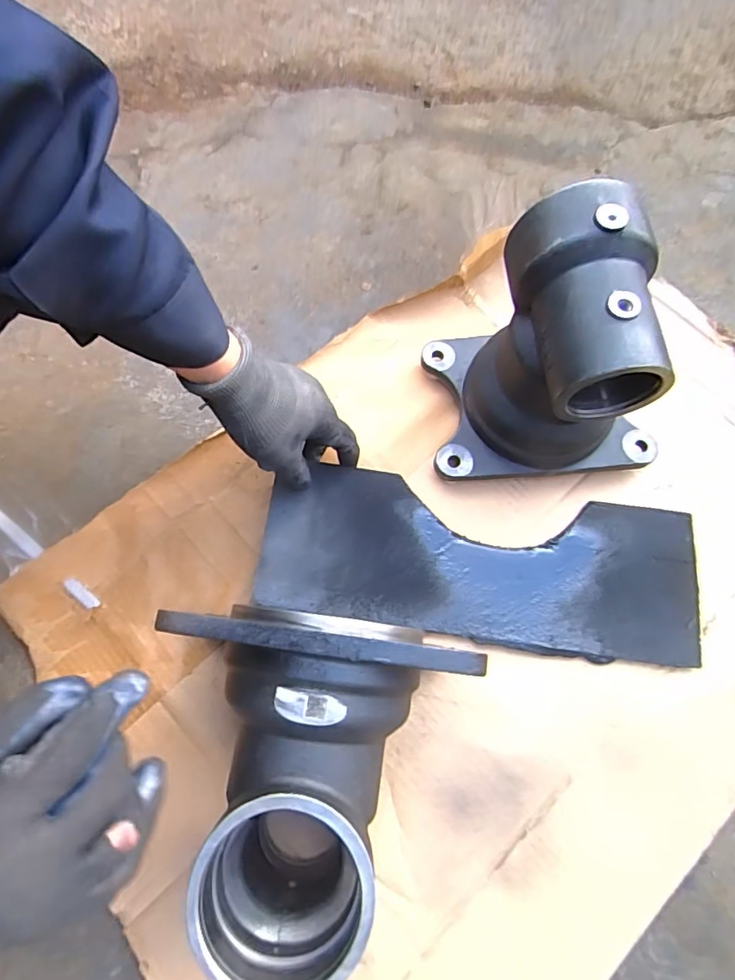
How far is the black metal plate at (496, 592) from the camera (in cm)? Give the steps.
Endpoints: (264, 536), (697, 595)
Physical size ≈ 40.4 cm
Apparent size = √((697 − 264)² + (595 − 536)²) = 437 px
Focal length ≈ 530 px
Depth = focal length × physical size ÷ apparent size = 530 × 40.4 ÷ 437 = 49.0 cm
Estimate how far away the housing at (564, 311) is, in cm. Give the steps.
Endpoints: (572, 184), (570, 473)
Physical size ≈ 24.3 cm
Apparent size = √((572 − 570)² + (473 − 184)²) = 289 px
Depth = focal length × physical size ÷ apparent size = 530 × 24.3 ÷ 289 = 44.6 cm
